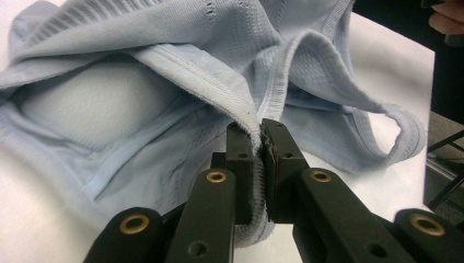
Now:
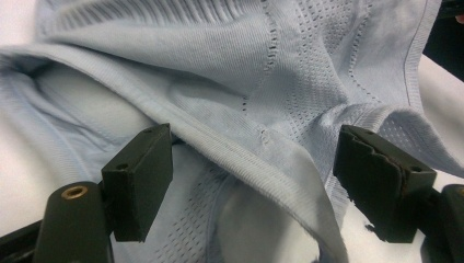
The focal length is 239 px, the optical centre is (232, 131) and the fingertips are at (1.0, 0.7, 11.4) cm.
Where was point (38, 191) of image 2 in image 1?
[44, 212]
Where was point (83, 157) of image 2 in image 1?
[72, 166]
